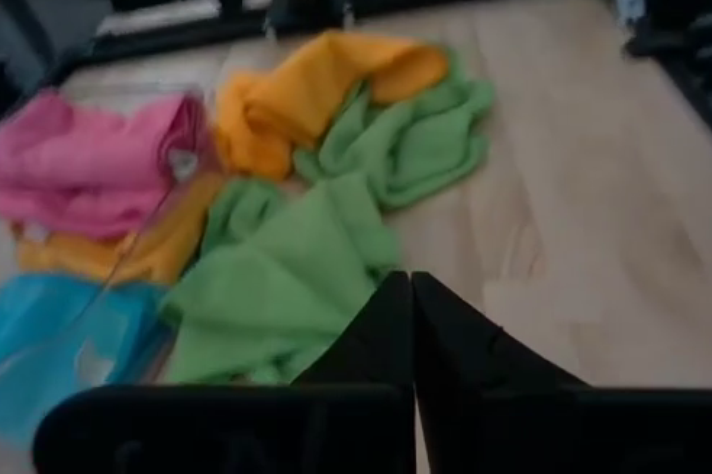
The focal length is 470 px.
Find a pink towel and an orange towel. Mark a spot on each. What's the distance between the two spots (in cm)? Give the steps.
Pink towel: pixel (71, 174), depth ≈ 30.6 cm
Orange towel: pixel (155, 254), depth ≈ 30.7 cm
Difference across the image ≈ 7.6 cm
Depth difference = 30.7 - 30.6 = 0.1 cm
Distance = √(difference across the image² + depth difference²) = √(7.6² + 0.1²) = 7.6 cm
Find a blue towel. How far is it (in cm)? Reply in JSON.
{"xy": [87, 338], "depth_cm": 29.2}
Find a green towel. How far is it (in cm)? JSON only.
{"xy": [271, 294], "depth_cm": 28.5}
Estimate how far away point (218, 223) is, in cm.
34.7
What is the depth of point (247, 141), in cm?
41.4
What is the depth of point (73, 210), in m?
0.315
